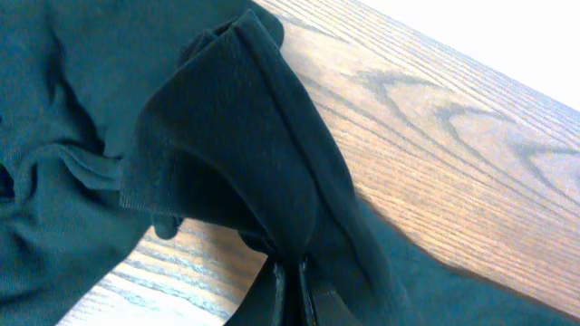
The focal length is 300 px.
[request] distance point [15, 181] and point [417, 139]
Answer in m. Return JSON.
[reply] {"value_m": 0.33}
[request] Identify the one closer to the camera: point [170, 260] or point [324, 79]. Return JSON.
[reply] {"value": "point [170, 260]"}
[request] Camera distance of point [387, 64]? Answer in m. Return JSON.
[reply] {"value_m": 0.32}
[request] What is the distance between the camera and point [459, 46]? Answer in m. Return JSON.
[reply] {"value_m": 0.36}
